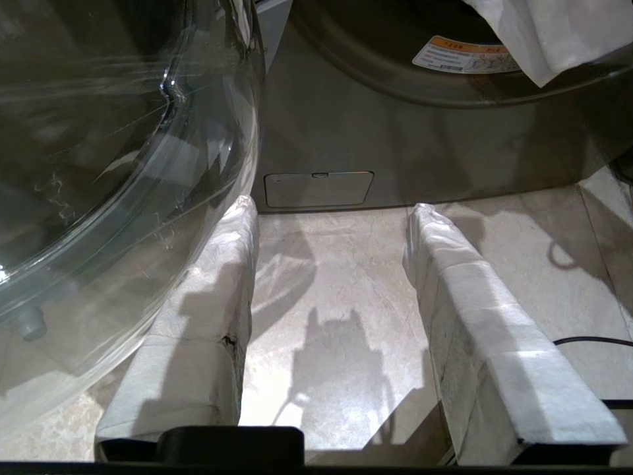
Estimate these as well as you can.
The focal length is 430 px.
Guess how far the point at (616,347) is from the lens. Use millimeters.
It's 699 millimeters away.
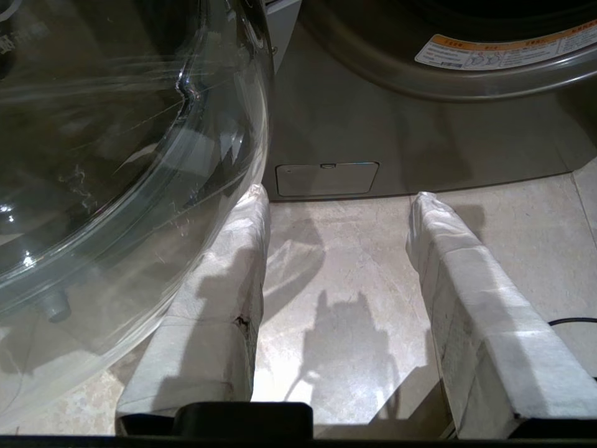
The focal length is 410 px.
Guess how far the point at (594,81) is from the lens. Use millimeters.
It's 490 millimeters away.
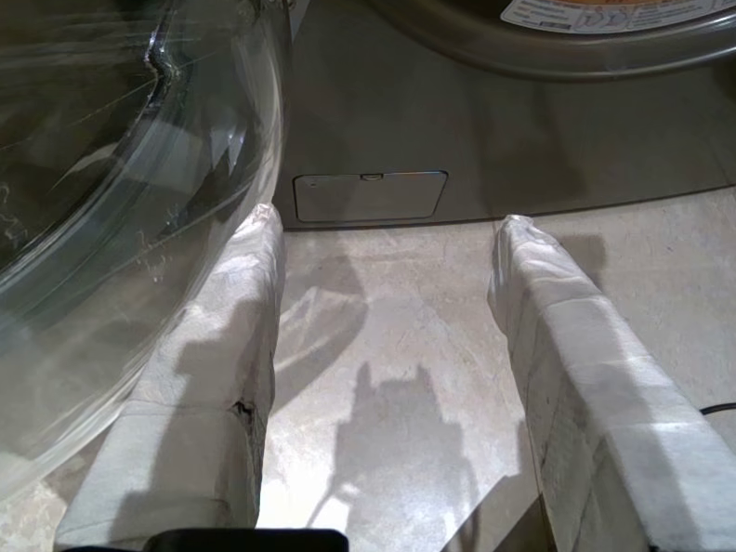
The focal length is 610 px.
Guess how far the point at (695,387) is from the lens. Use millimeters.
It's 709 millimeters away.
